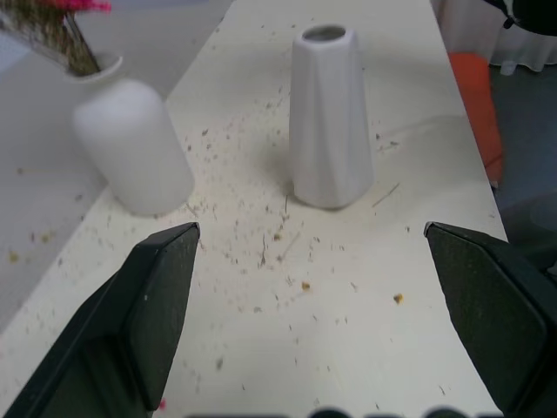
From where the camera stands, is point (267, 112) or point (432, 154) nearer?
point (432, 154)

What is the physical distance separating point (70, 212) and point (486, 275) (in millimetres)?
385

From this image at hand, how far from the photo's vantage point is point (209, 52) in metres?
0.572

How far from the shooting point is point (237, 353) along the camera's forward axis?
0.239 meters

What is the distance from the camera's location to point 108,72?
25.3 centimetres

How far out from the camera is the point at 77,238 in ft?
1.090

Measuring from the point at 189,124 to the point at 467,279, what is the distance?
1.333 feet

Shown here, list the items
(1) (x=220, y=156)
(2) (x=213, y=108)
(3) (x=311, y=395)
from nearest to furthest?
(3) (x=311, y=395) < (1) (x=220, y=156) < (2) (x=213, y=108)

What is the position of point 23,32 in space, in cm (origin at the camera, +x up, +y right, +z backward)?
(11.8, -16.9, -22.6)

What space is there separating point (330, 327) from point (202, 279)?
11.0cm

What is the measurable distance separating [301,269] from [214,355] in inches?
3.58

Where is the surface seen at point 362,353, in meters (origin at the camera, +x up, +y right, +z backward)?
(-0.096, 0.056, -0.228)

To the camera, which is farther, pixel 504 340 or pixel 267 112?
pixel 267 112

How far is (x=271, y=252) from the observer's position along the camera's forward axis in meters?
0.292

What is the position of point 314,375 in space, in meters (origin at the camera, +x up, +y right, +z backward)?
(-0.108, 0.024, -0.223)

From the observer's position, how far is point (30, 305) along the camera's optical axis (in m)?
0.288

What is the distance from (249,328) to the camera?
0.819 feet

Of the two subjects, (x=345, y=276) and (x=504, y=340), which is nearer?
(x=504, y=340)

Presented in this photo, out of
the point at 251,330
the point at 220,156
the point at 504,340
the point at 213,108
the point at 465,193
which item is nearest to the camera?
the point at 504,340

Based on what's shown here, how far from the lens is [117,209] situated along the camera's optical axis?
350mm

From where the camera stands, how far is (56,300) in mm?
289

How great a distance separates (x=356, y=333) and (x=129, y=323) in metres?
0.204

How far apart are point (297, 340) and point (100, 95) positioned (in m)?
0.232
